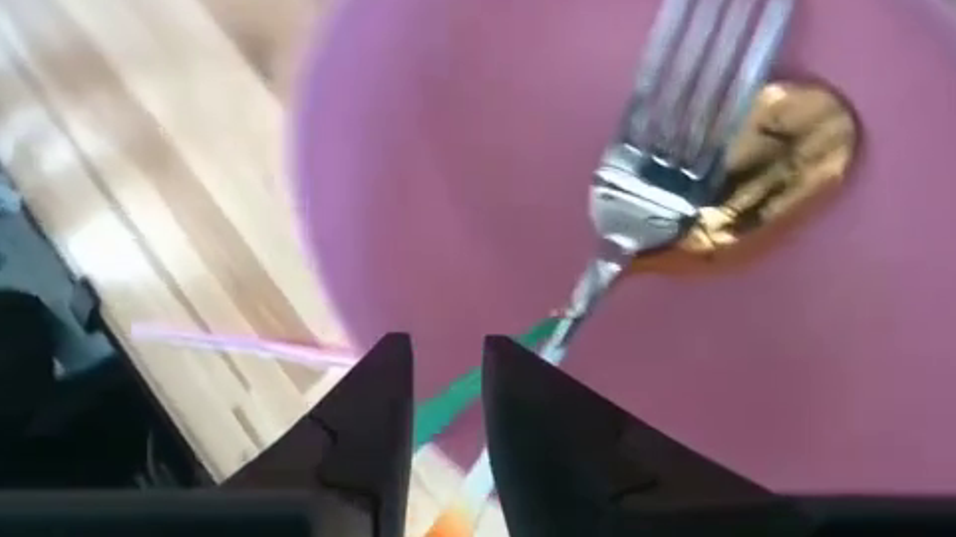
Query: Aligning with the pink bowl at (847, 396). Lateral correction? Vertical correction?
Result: 0.106 meters to the right and 0.036 meters down
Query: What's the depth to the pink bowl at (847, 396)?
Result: 0.163 meters
